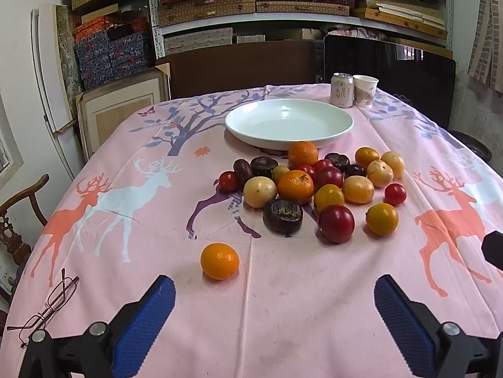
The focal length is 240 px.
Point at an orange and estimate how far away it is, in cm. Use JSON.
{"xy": [219, 259], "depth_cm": 21.6}
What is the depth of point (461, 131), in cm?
129.8
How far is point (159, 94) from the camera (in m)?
1.12
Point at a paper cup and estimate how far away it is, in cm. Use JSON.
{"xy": [364, 84], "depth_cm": 55.4}
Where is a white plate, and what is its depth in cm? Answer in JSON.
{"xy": [268, 123], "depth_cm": 49.8}
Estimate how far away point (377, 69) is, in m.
1.13
